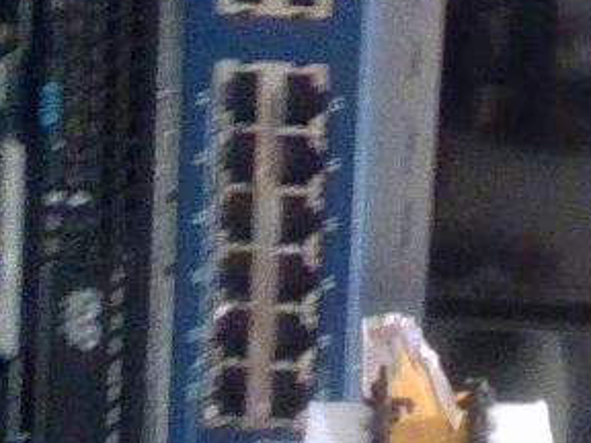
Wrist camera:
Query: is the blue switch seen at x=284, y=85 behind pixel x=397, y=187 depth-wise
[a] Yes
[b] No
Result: b
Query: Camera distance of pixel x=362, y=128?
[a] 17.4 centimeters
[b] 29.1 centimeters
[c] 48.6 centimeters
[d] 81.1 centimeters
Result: b
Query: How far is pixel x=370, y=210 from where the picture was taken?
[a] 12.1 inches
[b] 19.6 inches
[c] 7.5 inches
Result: a
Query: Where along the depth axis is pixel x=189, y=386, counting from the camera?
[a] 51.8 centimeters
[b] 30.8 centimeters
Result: b
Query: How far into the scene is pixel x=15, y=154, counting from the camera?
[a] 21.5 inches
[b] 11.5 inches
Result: b
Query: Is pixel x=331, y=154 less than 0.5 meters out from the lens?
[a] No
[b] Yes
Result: b
